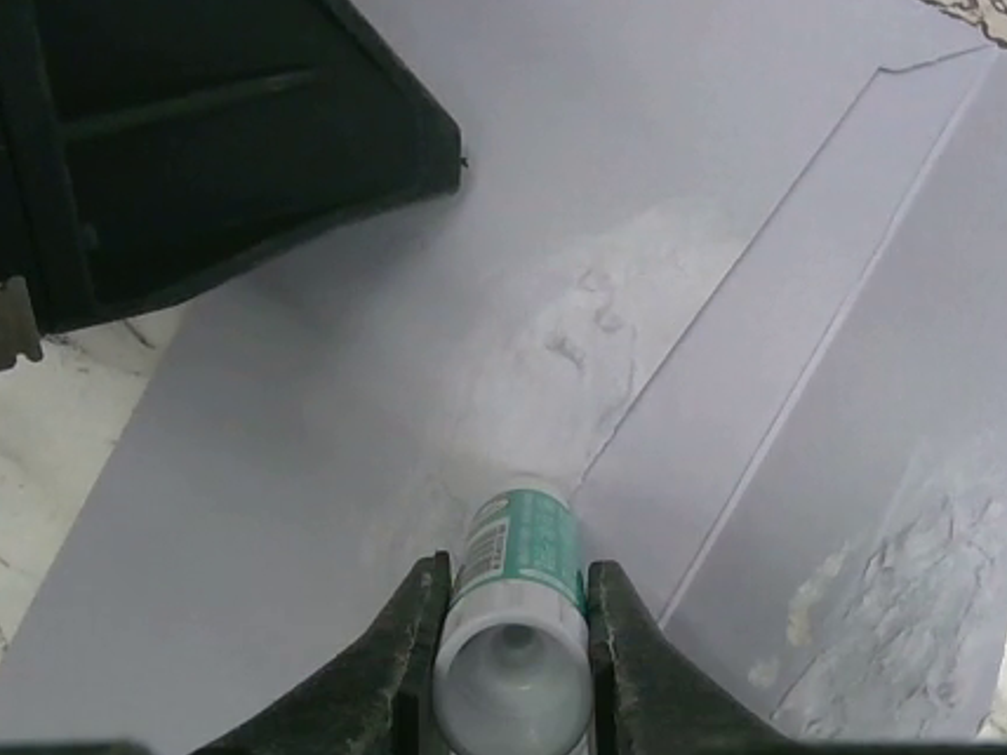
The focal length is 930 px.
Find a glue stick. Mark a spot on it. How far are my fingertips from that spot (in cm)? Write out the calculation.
Where the fingertips would meet: at (533, 584), depth ~ 14.9 cm
Glue stick: at (511, 657), depth ~ 10.8 cm
Forward = object depth - fingertip depth = 10.8 - 14.9 = -4.1 cm
Right of the fingertips ~ -0.1 cm
Down from the fingertips ~ 0.3 cm
Straight-line distance = sqrt(forward**2 + right**2 + down**2) = sqrt((-4.1)**2 + (-0.1)**2 + 0.3**2) = 4.1 cm
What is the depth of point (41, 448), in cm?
18.2
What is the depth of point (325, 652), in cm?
18.3
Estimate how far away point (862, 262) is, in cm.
17.5
